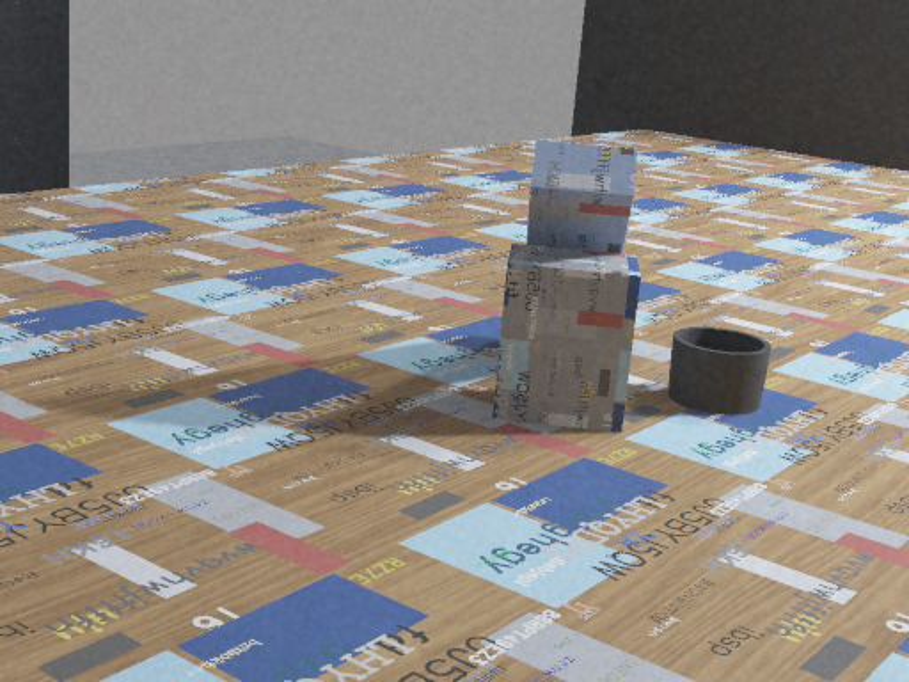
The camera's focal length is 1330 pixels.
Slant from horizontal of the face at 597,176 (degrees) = 47
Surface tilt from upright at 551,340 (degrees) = 0
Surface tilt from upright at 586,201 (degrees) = 46
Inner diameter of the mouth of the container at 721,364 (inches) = 1.7
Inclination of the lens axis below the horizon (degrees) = 16
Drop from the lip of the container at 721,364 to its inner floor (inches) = 1.1
